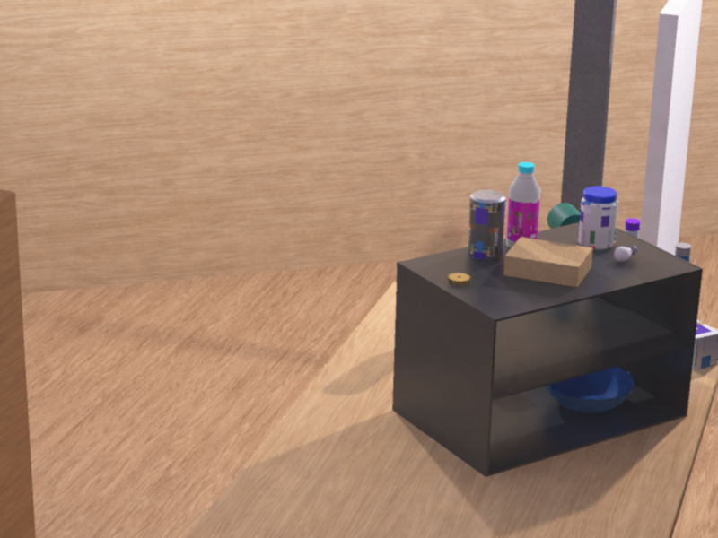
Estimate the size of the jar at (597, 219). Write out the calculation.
Actual span ≈ 12.0 cm
Endpoints: (596, 249), (600, 187)
Span in pixels = sqrt((600 - 596)^2 + (249 - 187)^2) = 62 px
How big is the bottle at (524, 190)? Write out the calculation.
Actual span ≈ 14.2 cm
Endpoints: (522, 236), (526, 162)
Span in pixels = sqrt((526 - 522)^2 + (236 - 162)^2) = 74 px
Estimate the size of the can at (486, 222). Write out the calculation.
Actual span ≈ 13.1 cm
Endpoints: (484, 260), (488, 190)
Span in pixels = sqrt((488 - 484)^2 + (260 - 190)^2) = 70 px
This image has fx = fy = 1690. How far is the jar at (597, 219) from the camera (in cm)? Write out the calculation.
Depth = focal length * actual span / span in pixels = 1690 * 12.0 / 62 = 327.1 cm
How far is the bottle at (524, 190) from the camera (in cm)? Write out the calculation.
Depth = focal length * actual span / span in pixels = 1690 * 14.2 / 74 = 324.3 cm
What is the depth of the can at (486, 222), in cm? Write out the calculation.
Depth = focal length * actual span / span in pixels = 1690 * 13.1 / 70 = 316.3 cm
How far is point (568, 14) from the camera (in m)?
5.718
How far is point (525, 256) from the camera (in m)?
3.093
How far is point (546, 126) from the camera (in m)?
5.852
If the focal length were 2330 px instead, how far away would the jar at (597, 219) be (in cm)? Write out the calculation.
Depth = focal length * actual span / span in pixels = 2330 * 12.0 / 62 = 451.0 cm
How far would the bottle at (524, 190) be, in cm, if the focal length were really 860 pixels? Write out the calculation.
Depth = focal length * actual span / span in pixels = 860 * 14.2 / 74 = 165.0 cm
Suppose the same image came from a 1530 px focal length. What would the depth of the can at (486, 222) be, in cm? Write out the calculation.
Depth = focal length * actual span / span in pixels = 1530 * 13.1 / 70 = 286.3 cm
